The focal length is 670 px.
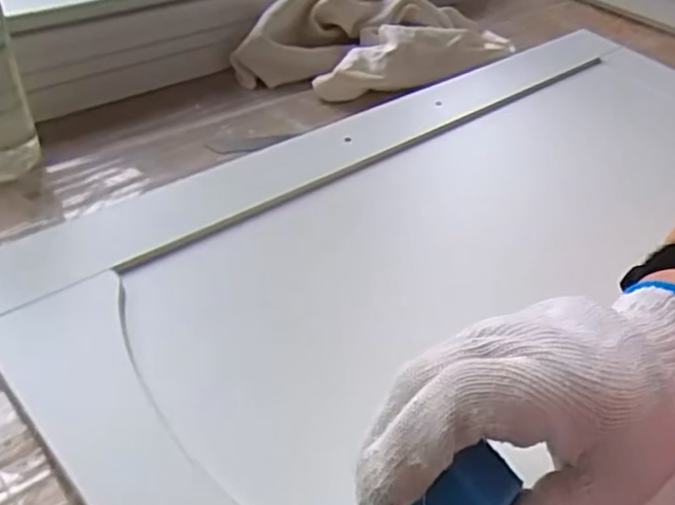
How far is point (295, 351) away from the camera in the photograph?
1.203 ft

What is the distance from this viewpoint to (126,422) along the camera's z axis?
1.010ft

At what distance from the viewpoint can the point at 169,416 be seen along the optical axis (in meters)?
0.314

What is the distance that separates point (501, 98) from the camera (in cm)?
54.4

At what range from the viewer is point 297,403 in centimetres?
33.7

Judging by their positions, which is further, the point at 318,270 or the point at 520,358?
the point at 318,270

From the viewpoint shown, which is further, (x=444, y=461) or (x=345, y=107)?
(x=345, y=107)

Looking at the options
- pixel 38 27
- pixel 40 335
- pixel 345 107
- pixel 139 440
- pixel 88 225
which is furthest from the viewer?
pixel 345 107

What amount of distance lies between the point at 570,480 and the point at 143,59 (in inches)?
17.94

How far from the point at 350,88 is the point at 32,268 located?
275 mm

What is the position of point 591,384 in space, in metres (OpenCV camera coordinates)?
(0.081, 0.043, 0.208)

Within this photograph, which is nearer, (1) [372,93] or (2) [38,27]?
(2) [38,27]

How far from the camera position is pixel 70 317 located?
0.353 meters

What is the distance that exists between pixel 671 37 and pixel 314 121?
437 mm

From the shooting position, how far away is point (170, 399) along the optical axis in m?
0.322

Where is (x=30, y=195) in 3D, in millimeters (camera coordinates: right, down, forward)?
(-189, -37, 455)

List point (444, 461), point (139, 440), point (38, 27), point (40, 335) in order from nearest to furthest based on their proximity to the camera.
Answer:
point (444, 461) < point (139, 440) < point (40, 335) < point (38, 27)

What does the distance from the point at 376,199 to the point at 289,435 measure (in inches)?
7.36

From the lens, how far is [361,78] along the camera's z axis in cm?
54.6

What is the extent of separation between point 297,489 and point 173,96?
0.360 metres

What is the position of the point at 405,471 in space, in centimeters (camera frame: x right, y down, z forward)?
(2.1, 6.6, 20.5)

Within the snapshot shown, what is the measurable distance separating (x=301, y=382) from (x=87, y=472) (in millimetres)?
102

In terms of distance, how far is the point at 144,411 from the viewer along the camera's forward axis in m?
0.314
